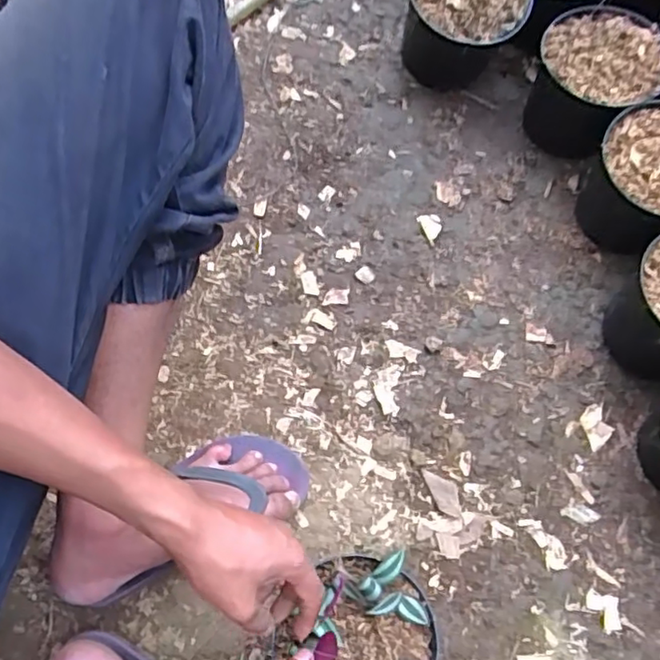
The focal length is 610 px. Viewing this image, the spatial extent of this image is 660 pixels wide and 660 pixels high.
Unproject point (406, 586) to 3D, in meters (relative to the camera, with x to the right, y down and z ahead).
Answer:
(0.067, 0.236, 0.532)

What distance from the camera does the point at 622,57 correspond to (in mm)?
789

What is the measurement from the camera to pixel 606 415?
2.411ft

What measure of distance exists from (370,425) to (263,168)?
1.197ft

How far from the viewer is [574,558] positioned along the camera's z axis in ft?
2.171

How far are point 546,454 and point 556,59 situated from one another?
1.502 feet

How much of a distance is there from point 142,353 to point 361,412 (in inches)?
12.01

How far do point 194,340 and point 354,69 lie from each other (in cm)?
44.5

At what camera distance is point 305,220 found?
2.615ft

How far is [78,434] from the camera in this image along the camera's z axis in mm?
347

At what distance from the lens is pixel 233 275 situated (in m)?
0.755

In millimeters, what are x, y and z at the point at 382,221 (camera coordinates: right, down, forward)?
(59, -127, 800)

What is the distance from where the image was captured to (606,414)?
2.412 ft

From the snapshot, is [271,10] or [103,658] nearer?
[103,658]

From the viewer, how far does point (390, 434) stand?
0.690m

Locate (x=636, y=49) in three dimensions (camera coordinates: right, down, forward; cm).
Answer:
(34.5, -31.1, 79.3)

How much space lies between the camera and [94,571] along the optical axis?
0.493m

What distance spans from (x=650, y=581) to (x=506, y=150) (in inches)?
21.87

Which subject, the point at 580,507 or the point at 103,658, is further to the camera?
the point at 580,507

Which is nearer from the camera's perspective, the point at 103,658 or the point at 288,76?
the point at 103,658

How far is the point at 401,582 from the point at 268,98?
0.642 metres

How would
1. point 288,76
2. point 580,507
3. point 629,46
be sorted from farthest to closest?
point 288,76 → point 629,46 → point 580,507

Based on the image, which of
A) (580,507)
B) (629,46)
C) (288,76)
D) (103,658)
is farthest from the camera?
(288,76)
